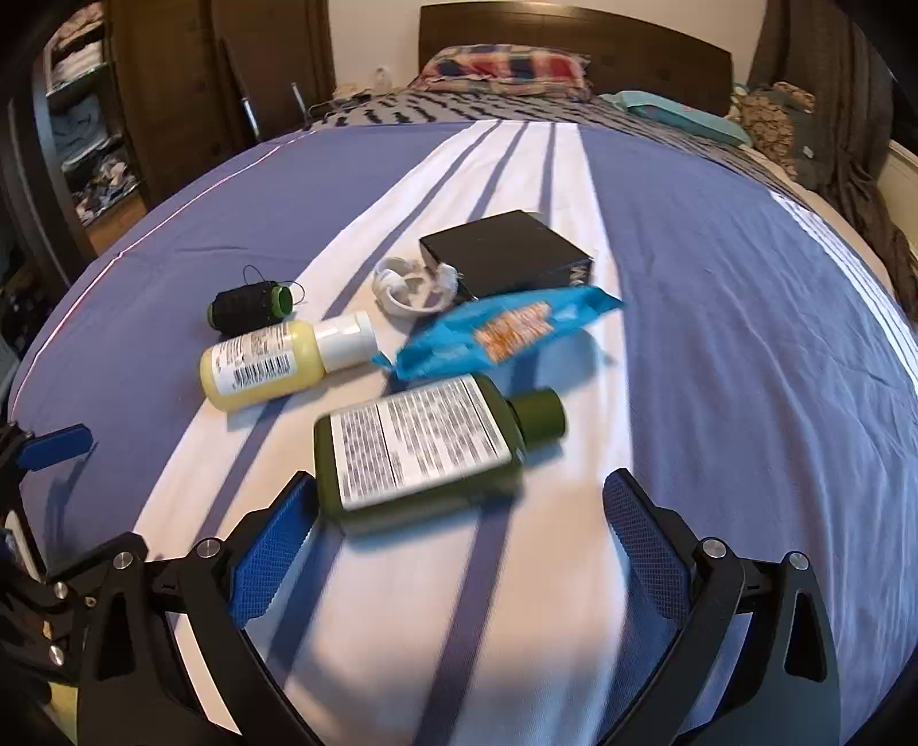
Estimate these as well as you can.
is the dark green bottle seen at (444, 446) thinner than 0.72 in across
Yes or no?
no
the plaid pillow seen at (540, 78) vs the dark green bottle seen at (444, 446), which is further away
plaid pillow
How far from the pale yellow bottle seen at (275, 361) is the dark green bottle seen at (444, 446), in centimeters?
8.1
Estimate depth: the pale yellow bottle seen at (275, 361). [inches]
5.1
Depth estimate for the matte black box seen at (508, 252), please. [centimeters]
17.2
